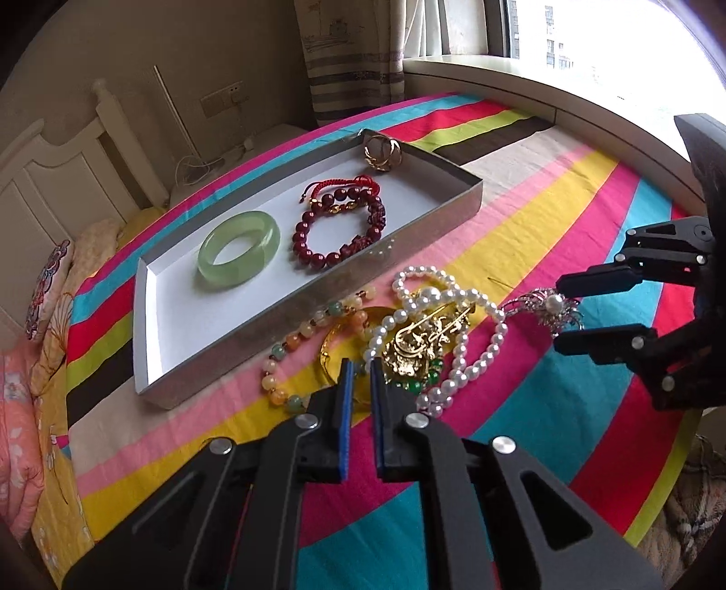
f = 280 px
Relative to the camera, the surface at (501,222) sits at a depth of 0.20 meters.
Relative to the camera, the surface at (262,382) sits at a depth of 0.16 meters.
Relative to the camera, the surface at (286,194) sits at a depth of 0.27 meters.
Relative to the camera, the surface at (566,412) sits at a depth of 0.12 meters.
